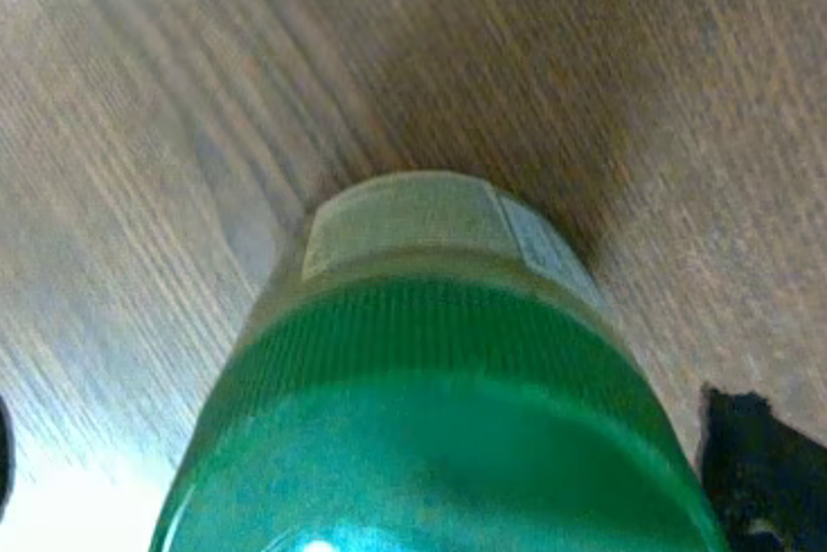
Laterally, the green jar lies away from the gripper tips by 1.1 cm right.
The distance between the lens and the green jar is 7.7 cm.
